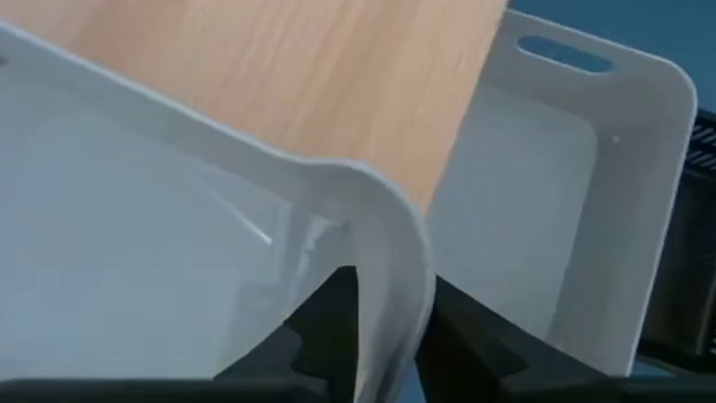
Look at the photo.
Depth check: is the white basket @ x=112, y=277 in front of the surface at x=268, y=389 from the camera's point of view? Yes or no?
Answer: No
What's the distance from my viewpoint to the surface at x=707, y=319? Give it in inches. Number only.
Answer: 12.2
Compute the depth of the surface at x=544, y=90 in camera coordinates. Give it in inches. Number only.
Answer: 12.4
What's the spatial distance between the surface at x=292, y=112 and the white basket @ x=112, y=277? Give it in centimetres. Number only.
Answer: 9.1
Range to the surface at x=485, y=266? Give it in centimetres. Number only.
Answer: 31.0
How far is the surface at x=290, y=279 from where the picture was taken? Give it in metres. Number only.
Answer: 0.160
